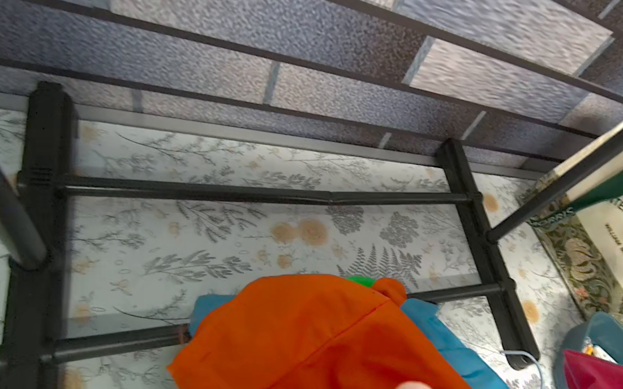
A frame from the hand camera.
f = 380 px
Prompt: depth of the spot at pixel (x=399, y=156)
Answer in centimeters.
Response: About 67.8cm

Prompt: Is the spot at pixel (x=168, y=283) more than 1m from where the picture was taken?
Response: No

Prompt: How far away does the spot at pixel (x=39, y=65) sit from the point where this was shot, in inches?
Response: About 20.4in

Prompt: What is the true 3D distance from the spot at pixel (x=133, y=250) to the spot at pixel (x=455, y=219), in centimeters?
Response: About 46.1cm

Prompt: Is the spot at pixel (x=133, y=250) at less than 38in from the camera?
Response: Yes

